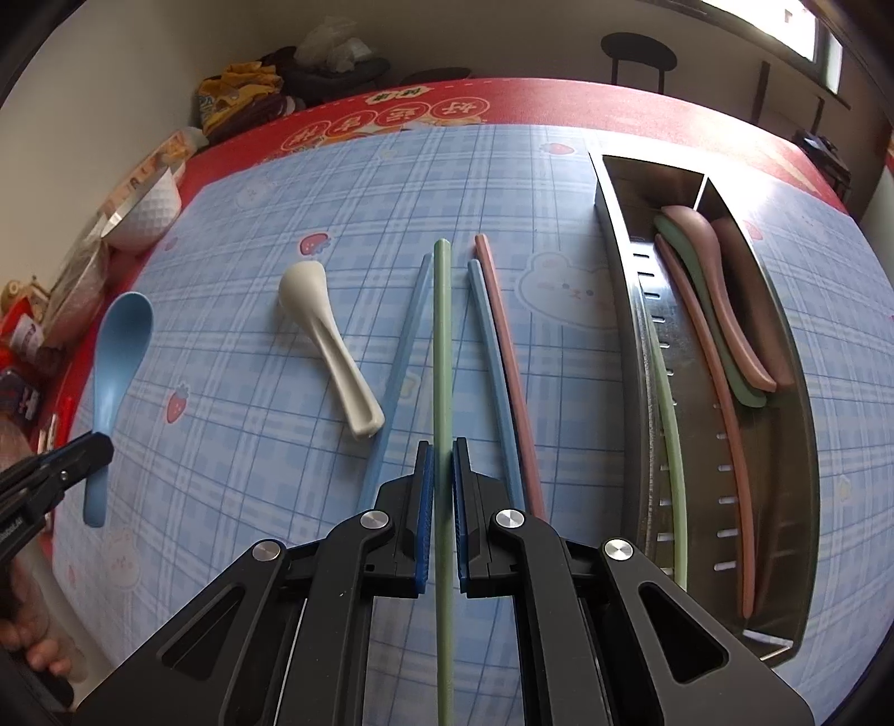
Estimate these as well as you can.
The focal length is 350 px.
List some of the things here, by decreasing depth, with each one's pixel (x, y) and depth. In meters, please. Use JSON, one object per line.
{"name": "black chair", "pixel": [445, 73], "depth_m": 0.776}
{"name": "white spoon", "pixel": [303, 294], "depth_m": 0.188}
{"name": "pink spoon", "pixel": [702, 237], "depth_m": 0.148}
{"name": "blue chopstick", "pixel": [505, 425], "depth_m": 0.145}

